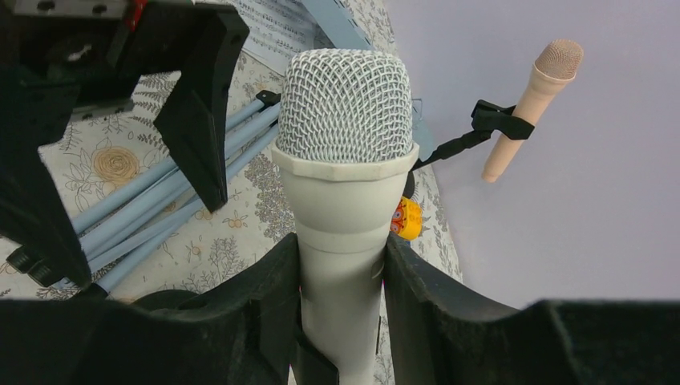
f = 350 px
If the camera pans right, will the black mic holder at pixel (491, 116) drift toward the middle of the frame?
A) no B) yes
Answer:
B) yes
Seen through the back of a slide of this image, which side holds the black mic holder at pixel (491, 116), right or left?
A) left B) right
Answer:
A) left
